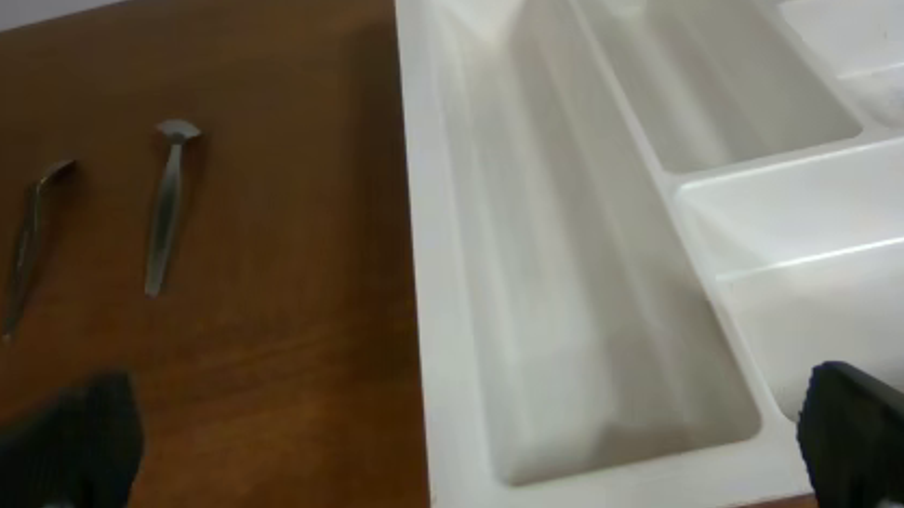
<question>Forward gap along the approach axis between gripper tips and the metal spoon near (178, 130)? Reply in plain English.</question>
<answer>For the fingertips to be even with the metal spoon near (178, 130), the arm must advance 11.9 inches.</answer>
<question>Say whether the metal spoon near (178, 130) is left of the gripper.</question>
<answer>yep</answer>
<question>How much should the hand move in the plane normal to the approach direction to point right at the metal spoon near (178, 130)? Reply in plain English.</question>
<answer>To line the gripper up with the metal spoon near (178, 130) in its own frame, it should move 6.9 inches to the left and 3.8 inches down.</answer>
